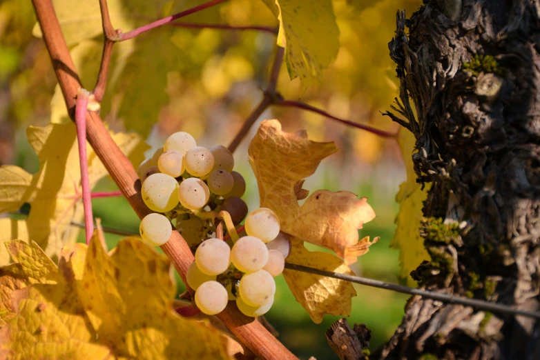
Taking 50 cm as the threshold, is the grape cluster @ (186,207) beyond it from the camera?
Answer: no
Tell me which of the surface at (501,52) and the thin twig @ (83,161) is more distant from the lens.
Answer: the thin twig @ (83,161)
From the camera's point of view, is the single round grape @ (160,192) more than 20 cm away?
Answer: yes
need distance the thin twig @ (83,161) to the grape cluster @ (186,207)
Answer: 4.6 cm
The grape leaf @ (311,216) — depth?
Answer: 24.5 cm
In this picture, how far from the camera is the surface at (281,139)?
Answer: 24.4 cm
